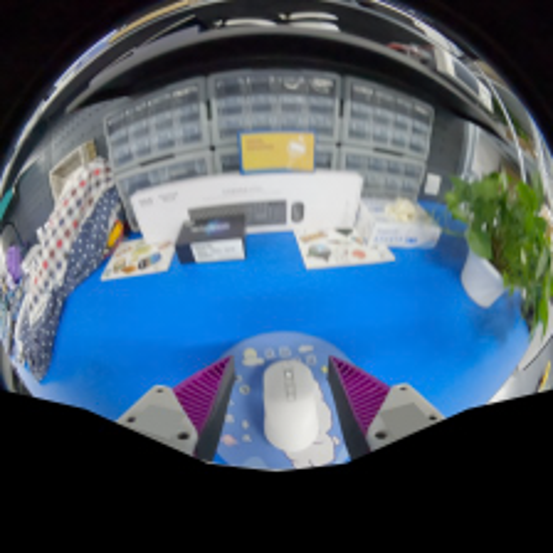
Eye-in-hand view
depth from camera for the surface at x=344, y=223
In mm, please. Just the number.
492

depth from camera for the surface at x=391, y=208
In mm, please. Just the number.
432

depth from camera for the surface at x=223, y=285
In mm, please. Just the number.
380

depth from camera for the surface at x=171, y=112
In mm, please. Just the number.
321

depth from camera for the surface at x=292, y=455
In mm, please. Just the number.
181

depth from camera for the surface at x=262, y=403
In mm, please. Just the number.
233

